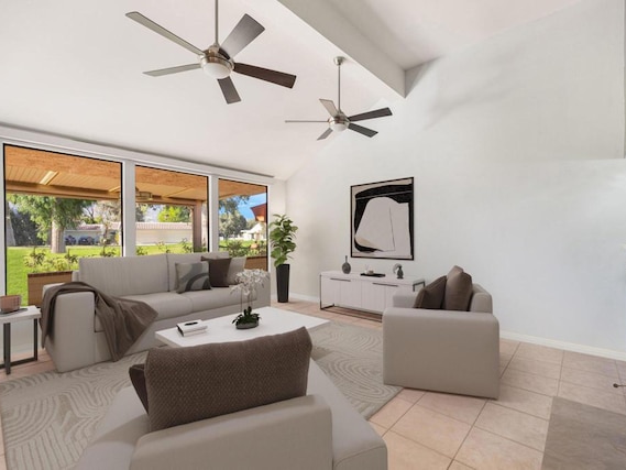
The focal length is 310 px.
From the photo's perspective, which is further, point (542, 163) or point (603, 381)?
point (542, 163)

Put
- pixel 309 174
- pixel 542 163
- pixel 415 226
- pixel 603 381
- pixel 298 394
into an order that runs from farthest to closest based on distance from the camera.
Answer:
pixel 309 174, pixel 415 226, pixel 542 163, pixel 603 381, pixel 298 394

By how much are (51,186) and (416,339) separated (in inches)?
179

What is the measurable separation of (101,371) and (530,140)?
200 inches

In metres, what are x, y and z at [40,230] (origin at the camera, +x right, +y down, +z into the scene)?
(-3.28, -0.05, 3.72)

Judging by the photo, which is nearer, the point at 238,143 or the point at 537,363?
the point at 537,363

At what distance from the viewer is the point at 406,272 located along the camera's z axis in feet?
15.0

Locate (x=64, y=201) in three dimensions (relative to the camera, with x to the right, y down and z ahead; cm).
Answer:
(-314, -42, 390)

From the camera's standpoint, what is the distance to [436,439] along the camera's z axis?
6.17 feet

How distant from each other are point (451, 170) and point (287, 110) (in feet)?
8.00

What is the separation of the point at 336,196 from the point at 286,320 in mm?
2926

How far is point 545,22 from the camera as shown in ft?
11.0

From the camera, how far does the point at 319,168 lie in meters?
5.71

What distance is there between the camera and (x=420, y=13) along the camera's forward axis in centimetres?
326

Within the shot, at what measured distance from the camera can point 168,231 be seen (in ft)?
16.0

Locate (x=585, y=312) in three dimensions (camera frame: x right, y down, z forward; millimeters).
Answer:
(2863, 808, 3162)

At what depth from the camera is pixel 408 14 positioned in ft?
10.7

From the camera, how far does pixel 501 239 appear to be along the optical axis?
3.68 meters

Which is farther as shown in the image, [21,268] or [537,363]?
[21,268]

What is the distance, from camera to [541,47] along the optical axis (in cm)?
338

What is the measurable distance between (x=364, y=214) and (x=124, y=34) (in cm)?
371

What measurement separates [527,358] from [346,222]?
3135 millimetres

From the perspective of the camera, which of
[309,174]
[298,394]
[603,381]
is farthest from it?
[309,174]
